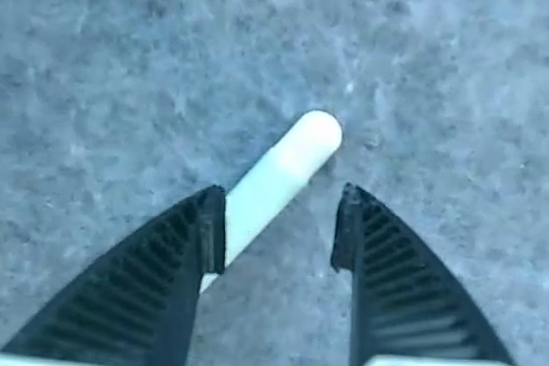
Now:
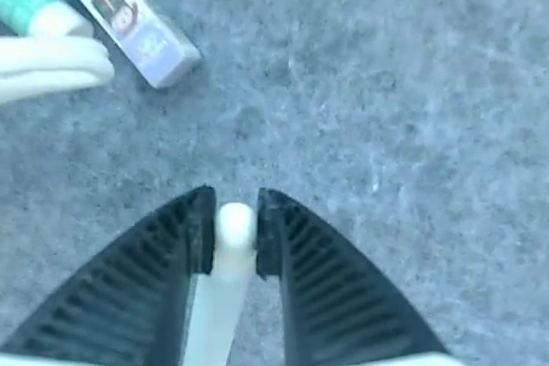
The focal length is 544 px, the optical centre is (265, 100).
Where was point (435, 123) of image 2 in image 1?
[431, 2]
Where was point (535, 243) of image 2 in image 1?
[542, 167]
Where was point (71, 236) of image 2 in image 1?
out of view
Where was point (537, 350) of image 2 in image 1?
[525, 295]
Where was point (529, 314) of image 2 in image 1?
[521, 253]
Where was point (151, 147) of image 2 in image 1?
[22, 25]
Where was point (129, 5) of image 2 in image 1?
out of view
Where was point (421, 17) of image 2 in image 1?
out of view
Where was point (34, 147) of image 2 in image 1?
out of view
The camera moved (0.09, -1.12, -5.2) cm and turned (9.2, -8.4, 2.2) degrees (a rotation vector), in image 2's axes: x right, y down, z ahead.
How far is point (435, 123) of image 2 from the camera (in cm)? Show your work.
Match in image 1: (431, 2)
Lens distortion: small
With the camera's turn undone = (431, 2) rotated by (-9.2, 8.4, -2.2) degrees = (517, 79)
Disparity in x = 517 - 435 = 82 px
Pixels from centre = 517 - 265 = 252 px
Depth = (focal length * move right - pixels from centre * move ahead) / disparity = (544 * 0.09 - 252 * (-5.2)) / 82 = (48.96 - (-1310.4)) / 82 = 1359.36 / 82 = 16.6 cm
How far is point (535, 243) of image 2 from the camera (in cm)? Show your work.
Match in image 1: (542, 167)
Lens distortion: small
With the camera's turn undone = (542, 167) rotated by (-9.2, 8.4, -2.2) degrees = (668, 255)
Disparity in x = 668 - 535 = 133 px
Pixels from centre = 668 - 265 = 403 px
Depth = (focal length * move right - pixels from centre * move ahead) / disparity = (544 * 0.09 - 403 * (-5.2)) / 133 = (48.96 - (-2095.6)) / 133 = 2144.56 / 133 = 16.1 cm
